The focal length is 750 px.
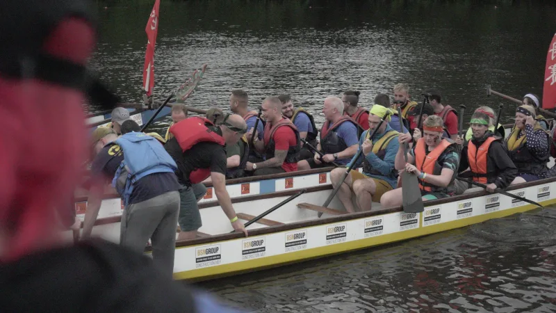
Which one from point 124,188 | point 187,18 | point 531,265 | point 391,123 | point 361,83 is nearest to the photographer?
point 124,188

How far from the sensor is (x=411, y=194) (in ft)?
28.7

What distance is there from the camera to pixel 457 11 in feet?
146

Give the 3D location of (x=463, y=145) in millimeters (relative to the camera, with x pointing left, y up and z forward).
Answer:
(-2842, 176, 11500)

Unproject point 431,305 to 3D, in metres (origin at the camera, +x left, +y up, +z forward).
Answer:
(-1.51, -1.47, 7.40)

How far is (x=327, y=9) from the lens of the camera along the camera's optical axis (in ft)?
153

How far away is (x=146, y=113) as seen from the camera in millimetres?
15094

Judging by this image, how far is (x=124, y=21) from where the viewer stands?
114ft

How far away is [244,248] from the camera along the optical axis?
7.73 m

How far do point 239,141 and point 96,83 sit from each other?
8.95 metres

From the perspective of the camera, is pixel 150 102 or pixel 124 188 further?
pixel 150 102

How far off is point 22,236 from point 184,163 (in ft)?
18.9

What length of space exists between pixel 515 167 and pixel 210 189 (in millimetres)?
3963

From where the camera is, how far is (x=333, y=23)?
130 feet

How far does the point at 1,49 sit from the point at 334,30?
36931 millimetres

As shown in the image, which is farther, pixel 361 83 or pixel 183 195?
pixel 361 83

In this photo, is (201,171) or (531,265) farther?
(531,265)

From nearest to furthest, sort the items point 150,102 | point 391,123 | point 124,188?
1. point 124,188
2. point 391,123
3. point 150,102

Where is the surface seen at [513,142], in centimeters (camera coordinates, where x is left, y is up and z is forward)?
(-330, 20, 1050)

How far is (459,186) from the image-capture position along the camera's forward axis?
9875 millimetres

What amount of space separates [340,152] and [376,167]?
1376mm

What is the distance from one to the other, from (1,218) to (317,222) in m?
7.71

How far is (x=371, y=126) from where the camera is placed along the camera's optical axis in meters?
9.18
